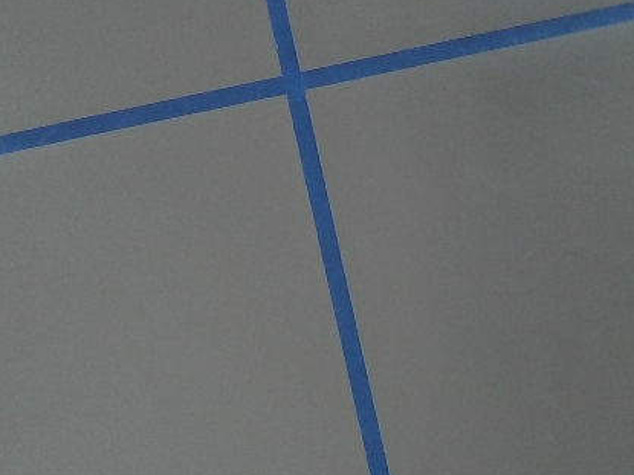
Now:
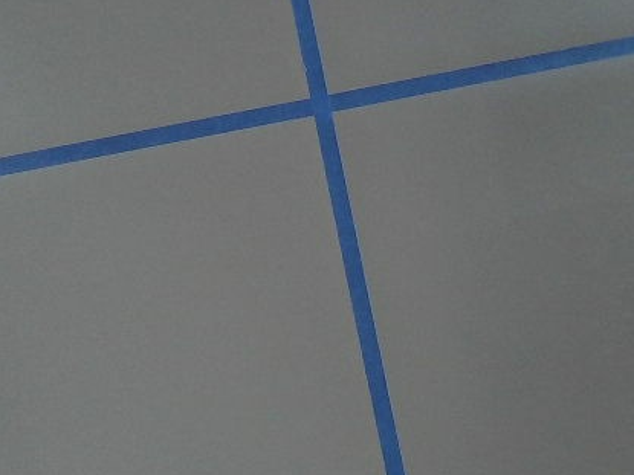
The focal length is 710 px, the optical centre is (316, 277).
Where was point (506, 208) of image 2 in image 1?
[487, 187]
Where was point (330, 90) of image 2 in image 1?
[303, 68]
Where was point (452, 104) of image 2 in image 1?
[430, 80]
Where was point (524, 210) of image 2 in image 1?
[506, 188]
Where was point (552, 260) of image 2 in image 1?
[535, 240]
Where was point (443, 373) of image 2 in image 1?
[424, 359]
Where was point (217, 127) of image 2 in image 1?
[186, 108]
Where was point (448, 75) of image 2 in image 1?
[425, 49]
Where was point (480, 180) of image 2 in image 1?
[460, 159]
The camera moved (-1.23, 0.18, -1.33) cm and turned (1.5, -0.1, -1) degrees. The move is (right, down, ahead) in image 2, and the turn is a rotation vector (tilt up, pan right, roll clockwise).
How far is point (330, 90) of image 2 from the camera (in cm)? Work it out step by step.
In image 1: (303, 68)
Lens distortion: small
Corrected for the turn = (303, 68) rotated by (-1.5, 0.1, 1) degrees = (308, 88)
Disparity in x = 308 − 330 = -22 px
Pixels from centre = 308 − 316 = -8 px
Depth = (focal length × move right − pixels from centre × move ahead) / disparity = (710 × (-1.23) − (-8) × (-1.33)) / (-22) = (-873.3 − 10.64) / (-22) = -883.94 / (-22) = 40.2 cm
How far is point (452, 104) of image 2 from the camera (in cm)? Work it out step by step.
In image 1: (430, 80)
Lens distortion: small
Corrected for the turn = (430, 80) rotated by (-1.5, 0.1, 1) degrees = (434, 102)
Disparity in x = 434 − 452 = -18 px
Pixels from centre = 434 − 316 = 118 px
Depth = (focal length × move right − pixels from centre × move ahead) / disparity = (710 × (-1.23) − 118 × (-1.33)) / (-18) = (-873.3 − (-156.94)) / (-18) = -716.36 / (-18) = 39.8 cm
